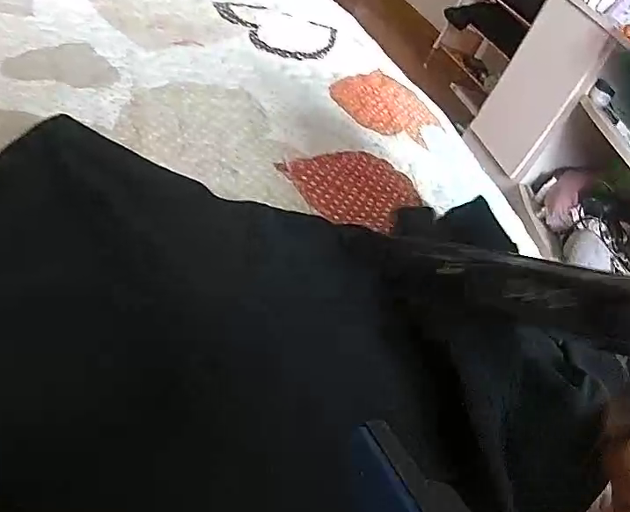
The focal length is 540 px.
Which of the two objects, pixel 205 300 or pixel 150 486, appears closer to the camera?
pixel 150 486

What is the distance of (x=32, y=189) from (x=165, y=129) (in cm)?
10.0

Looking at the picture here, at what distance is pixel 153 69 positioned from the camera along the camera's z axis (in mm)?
317

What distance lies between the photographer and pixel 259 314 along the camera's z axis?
196 mm

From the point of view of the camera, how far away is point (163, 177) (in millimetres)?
219

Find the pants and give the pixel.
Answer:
[19, 374]

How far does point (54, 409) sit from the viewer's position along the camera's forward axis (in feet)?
0.45

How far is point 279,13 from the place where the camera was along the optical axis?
464mm

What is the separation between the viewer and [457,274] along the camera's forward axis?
0.21 meters

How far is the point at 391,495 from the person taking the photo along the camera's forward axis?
0.313 feet

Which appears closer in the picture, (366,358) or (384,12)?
(366,358)

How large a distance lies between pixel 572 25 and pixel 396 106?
52.92 inches

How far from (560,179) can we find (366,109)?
139.9 centimetres

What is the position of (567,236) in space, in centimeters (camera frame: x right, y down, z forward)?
(73.9, -6.2, 145.2)

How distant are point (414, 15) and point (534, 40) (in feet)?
4.35

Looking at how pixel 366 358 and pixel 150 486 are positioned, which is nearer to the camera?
pixel 150 486

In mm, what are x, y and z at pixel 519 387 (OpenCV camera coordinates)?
(87, 52, 211)

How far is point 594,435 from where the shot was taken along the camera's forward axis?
21.0cm
